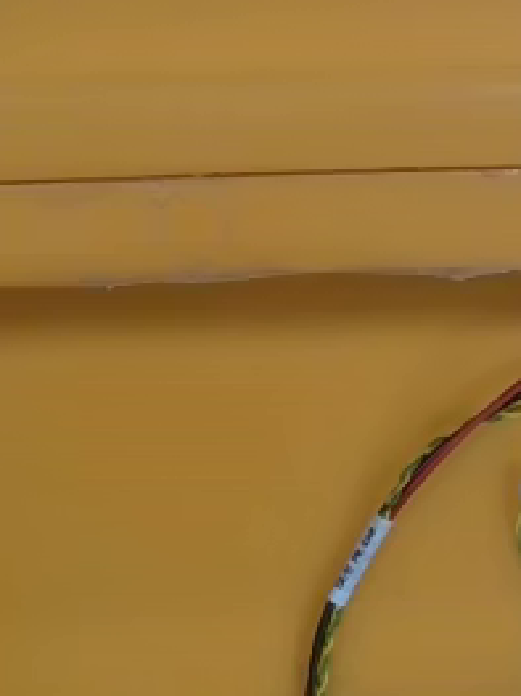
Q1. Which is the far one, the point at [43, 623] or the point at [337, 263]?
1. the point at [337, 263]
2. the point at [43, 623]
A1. 2

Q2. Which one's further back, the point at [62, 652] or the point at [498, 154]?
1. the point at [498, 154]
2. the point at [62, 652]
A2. 2

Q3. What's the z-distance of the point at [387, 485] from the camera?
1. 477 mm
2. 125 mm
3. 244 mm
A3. 3

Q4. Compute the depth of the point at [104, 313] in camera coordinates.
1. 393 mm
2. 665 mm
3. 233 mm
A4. 3

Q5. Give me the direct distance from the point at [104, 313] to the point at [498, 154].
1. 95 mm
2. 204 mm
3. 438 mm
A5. 1

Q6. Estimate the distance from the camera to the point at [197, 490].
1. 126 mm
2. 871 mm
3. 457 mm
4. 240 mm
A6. 4

